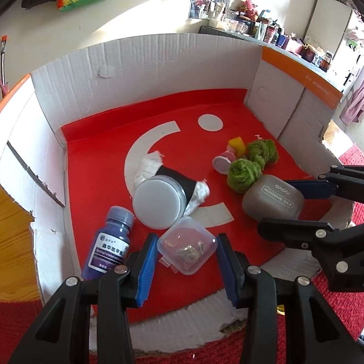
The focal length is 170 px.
Seen from the camera, the case seen at (272, 200) lies further off than the purple bottle seen at (108, 241) by about 0.021 m.
As far as I can tell, the shallow cardboard box seen at (159, 70) is 0.164 m from the camera.
Relative to the camera, point (160, 53) sits at a depth of 0.148 m.
Between point (123, 189) and point (168, 218), the object deeper in the scene is point (123, 189).
Checking point (208, 282) against point (187, 180), the one with less depth is point (208, 282).
Looking through the camera, the white round jar seen at (159, 203) is about 0.120 m away.
From where the picture was taken, point (217, 241) is about 0.111 m away.
From the shallow cardboard box seen at (159, 70) to the white round jar seen at (159, 203) it is 0.149 m.
